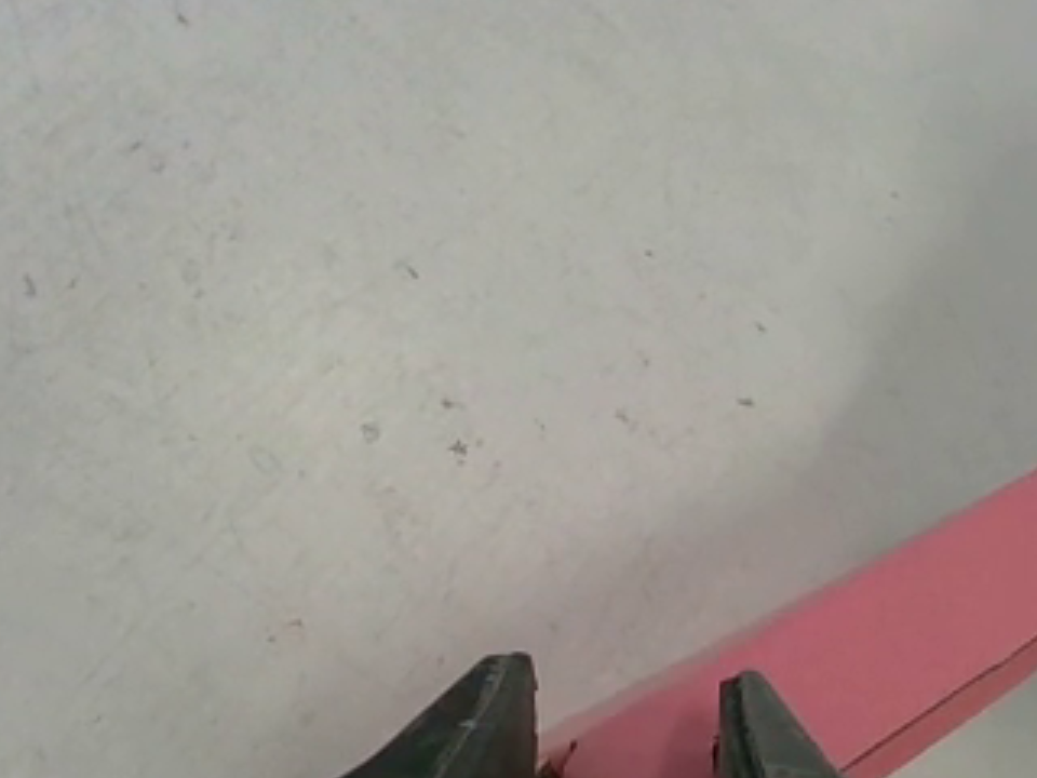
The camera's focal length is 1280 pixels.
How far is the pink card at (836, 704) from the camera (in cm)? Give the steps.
Physical span: about 2.5 cm
Edges: (776, 618), (883, 772)
Span in the image = sqrt((883 - 776)^2 + (772 - 618)^2) = 188 px
Distance from the camera = focal length * physical span / span in the image = 1280 * 2.5 / 188 = 17.0 cm
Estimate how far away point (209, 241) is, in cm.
24.2
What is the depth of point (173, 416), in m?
0.228
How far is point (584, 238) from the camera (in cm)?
28.3
